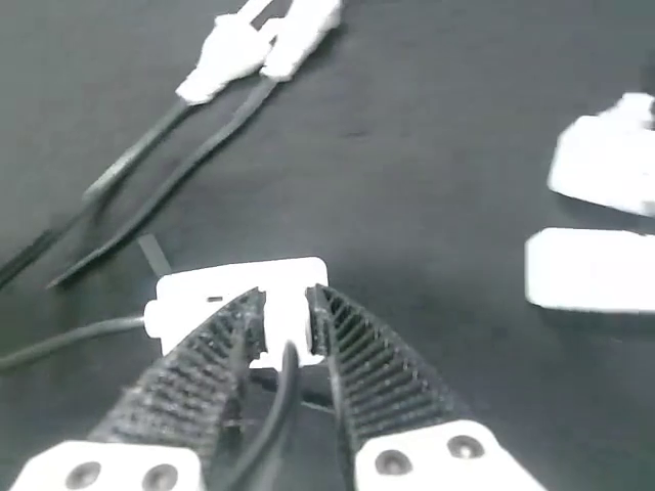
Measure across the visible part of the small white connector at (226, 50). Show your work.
Physical size ~ 2.9 cm
Endpoints: (205, 39), (258, 68)
Size in pixels = sqrt((258 - 205)**2 + (68 - 39)**2) = 60 px
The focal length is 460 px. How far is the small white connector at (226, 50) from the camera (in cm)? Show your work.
Depth = focal length * physical size / size in pixels = 460 * 2.9 / 60 = 22.2 cm
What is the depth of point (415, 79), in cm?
21.3
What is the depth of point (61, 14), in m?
0.222
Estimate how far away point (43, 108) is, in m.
0.212
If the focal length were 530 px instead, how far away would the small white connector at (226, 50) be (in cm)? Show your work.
Depth = focal length * physical size / size in pixels = 530 * 2.9 / 60 = 25.6 cm
